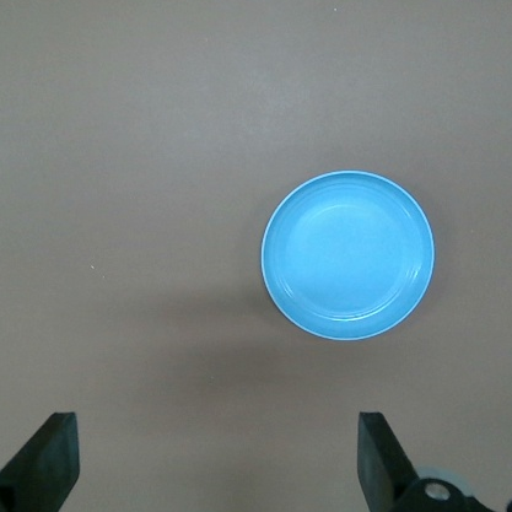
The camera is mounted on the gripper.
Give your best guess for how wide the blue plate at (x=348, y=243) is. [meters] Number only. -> 0.196
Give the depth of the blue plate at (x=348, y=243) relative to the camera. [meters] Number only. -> 0.562
